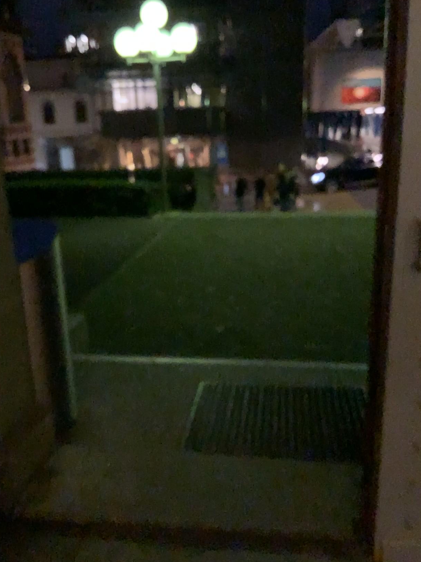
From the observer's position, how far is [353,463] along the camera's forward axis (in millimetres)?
2504

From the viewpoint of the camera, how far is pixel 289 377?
338 centimetres

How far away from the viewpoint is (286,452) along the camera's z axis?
2.56 metres

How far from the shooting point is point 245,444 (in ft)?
8.62

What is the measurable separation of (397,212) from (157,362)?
242 centimetres

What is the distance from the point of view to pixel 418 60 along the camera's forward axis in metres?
1.51

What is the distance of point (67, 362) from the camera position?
9.52ft

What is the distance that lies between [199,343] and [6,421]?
8.86ft

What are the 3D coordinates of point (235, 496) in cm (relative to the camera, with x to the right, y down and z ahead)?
(10, 87, 227)

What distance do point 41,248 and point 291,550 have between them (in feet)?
5.25

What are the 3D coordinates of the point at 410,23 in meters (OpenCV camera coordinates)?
(0.54, -0.69, 1.51)

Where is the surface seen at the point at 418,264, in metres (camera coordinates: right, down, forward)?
(0.60, -0.05, 1.62)

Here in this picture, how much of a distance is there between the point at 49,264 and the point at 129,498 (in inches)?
43.1

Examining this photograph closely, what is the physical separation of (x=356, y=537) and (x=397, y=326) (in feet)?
2.78

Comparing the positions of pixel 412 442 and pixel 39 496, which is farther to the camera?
pixel 39 496

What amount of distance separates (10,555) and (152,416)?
1.07m

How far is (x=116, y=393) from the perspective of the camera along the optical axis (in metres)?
3.24

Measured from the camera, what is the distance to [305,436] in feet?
8.77

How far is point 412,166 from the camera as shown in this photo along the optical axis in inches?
62.3

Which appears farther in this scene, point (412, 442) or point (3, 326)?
point (3, 326)
